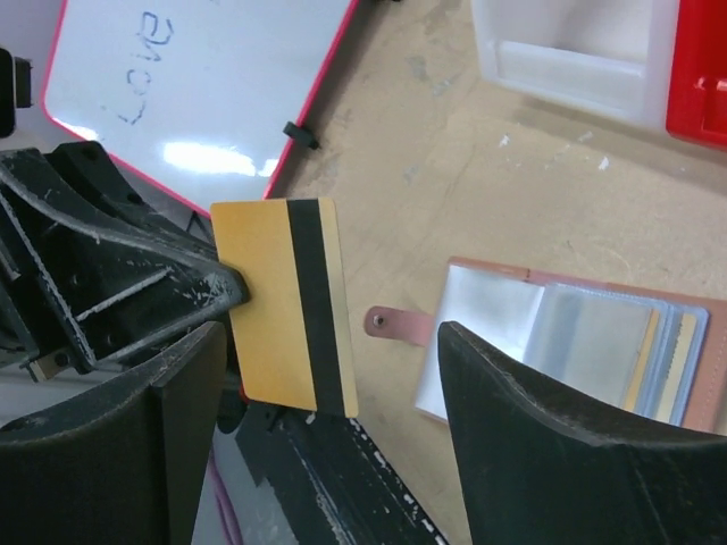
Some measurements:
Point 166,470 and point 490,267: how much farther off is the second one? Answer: 20.7 centimeters
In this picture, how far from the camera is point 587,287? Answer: 26.1 centimeters
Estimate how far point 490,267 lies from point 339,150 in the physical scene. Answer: 22.9 centimeters
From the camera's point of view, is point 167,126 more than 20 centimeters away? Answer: yes
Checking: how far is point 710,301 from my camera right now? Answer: 21.9 centimeters
